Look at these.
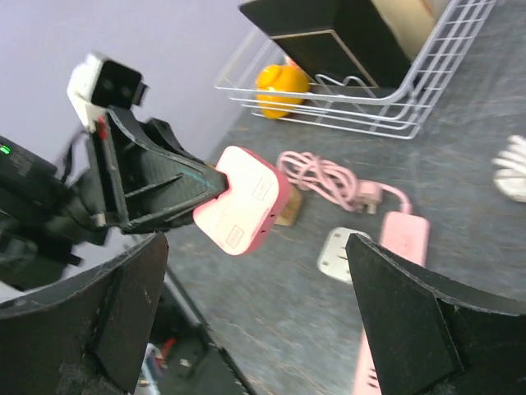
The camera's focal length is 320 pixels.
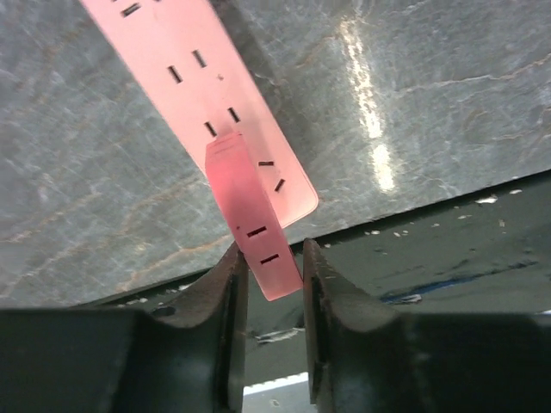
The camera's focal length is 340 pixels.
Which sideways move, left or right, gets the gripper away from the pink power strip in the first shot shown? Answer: left
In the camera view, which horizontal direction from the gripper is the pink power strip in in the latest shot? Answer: left
